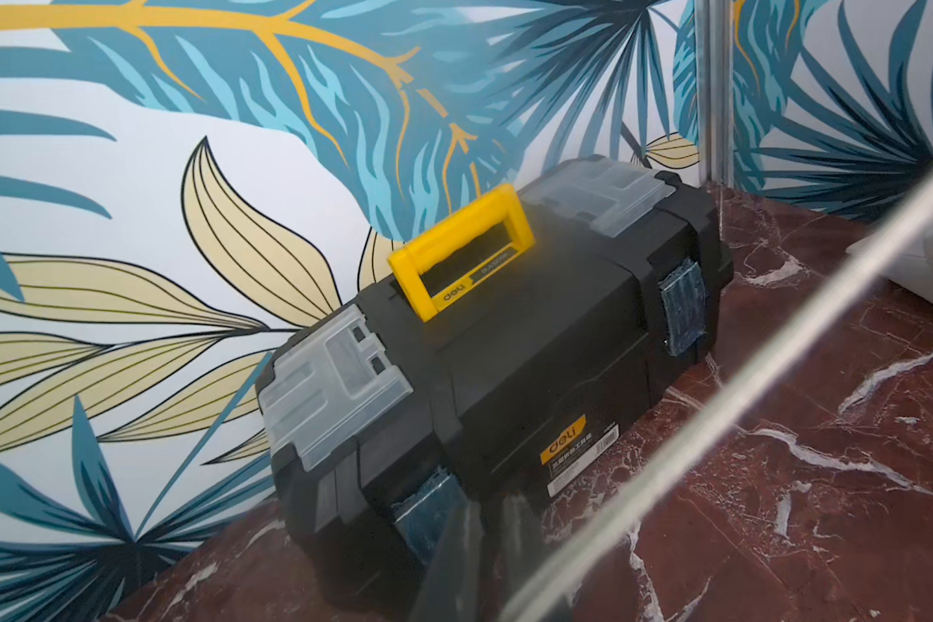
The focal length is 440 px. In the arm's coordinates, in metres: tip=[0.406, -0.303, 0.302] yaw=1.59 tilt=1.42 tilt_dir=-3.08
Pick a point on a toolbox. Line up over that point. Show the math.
Toolbox: pixel (486, 367)
Spot straight below the gripper: below the picture
Error right in the picture ≈ -0.037 m
Error up in the picture ≈ 0.163 m
Picture right, in the arm's axes = (cos(yaw), sin(yaw)) = (cos(1.59), sin(1.59)) = (-0.019, 1.000)
Picture up, in the arm's axes = (-sin(yaw), cos(yaw)) = (-1.000, -0.019)
Move = error right × picture right + error up × picture up = -0.037 × (-0.019, 1.000) + 0.163 × (-1.000, -0.019) = (-0.162, -0.040) m
New position = tip + move = (0.406, -0.303) + (-0.162, -0.040) = (0.244, -0.343) m
Length of the move = √((-0.162)² + (-0.040)²) = 0.167 m
Lined up already (within 0.02 m)? 0.167 ≥ 0.02, so no
